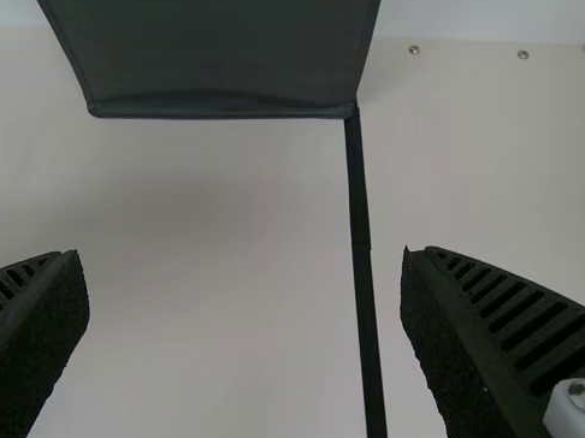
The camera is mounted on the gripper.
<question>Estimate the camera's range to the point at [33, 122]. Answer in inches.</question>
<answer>20.3 inches.</answer>
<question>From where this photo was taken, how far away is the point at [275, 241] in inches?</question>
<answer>18.6 inches or so.</answer>
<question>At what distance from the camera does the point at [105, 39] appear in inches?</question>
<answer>It's about 16.9 inches away.</answer>
